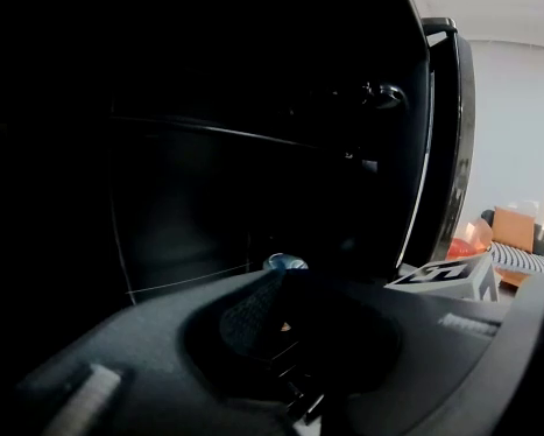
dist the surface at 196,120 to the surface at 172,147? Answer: 0.064 m.
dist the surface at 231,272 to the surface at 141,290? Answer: 0.212 m.
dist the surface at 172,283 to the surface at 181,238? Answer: 0.112 m.
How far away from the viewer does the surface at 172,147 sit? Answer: 0.271 m.
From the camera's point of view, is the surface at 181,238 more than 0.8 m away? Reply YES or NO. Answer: NO.
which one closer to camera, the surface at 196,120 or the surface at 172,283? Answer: The surface at 196,120.
